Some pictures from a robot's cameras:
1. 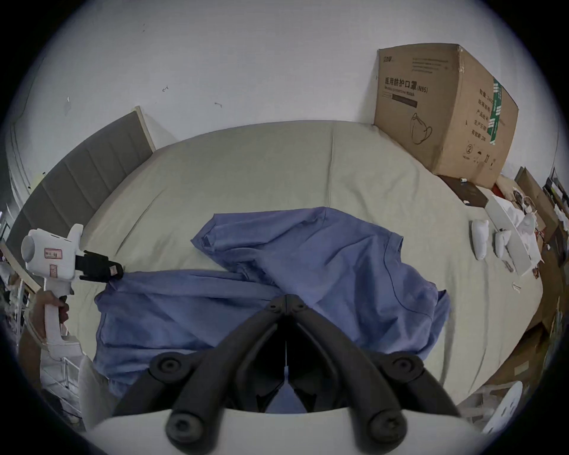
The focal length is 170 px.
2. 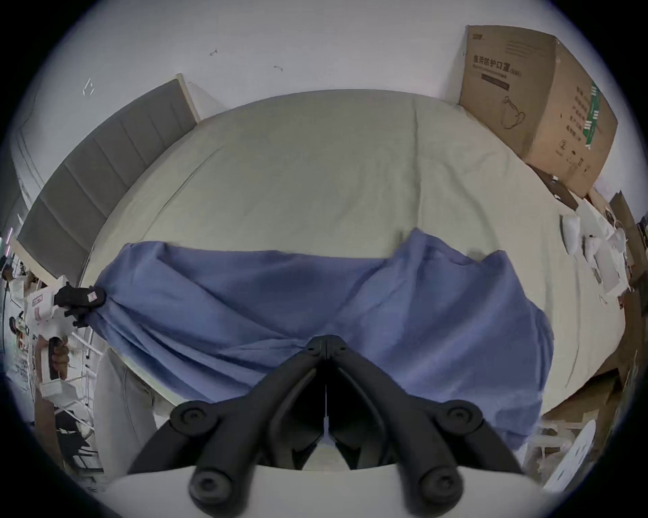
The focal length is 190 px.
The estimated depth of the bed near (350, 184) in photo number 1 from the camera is 366 mm.
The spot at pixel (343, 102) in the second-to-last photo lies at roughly 741 mm from the camera.
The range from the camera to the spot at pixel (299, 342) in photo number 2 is 155 mm.
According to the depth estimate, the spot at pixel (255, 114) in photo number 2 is 569 mm from the camera.
